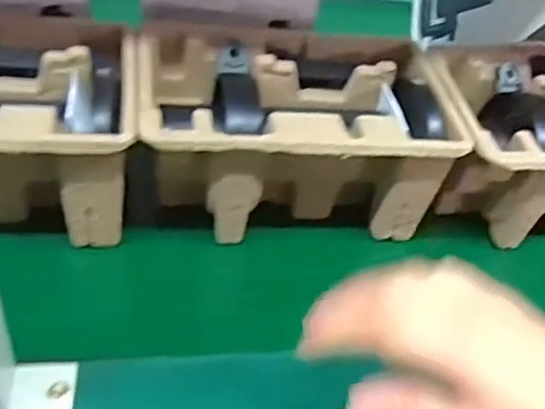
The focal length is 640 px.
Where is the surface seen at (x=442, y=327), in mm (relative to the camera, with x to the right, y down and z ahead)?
(80, 58, 298)

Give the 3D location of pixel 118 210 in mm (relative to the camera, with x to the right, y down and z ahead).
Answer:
(-107, 4, 452)

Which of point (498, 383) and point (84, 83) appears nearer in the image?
point (498, 383)

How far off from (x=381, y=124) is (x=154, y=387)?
0.789 ft

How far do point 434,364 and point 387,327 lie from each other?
0.088 ft

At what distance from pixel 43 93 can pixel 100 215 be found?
0.10m

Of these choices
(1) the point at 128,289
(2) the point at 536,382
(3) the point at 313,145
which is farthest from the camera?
(1) the point at 128,289

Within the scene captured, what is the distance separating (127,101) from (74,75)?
0.06 metres

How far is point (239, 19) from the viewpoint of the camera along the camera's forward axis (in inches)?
21.93

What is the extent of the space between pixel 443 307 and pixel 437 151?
0.16 meters

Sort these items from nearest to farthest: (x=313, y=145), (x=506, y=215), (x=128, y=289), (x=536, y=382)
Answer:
(x=536, y=382) → (x=313, y=145) → (x=128, y=289) → (x=506, y=215)

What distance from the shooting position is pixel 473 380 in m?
0.28

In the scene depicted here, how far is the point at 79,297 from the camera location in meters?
0.44

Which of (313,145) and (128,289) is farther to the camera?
(128,289)

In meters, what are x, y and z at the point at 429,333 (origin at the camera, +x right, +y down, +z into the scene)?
(0.073, 0.060, 0.295)

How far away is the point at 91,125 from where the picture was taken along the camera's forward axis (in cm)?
42.0

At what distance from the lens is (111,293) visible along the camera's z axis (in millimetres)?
453

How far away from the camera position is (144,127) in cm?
39.8

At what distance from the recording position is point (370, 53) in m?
0.52

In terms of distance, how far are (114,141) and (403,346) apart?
0.21 metres

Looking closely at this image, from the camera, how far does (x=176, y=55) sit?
0.50 meters

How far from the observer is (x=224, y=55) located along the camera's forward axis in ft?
1.59

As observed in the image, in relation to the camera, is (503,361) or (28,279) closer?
(503,361)
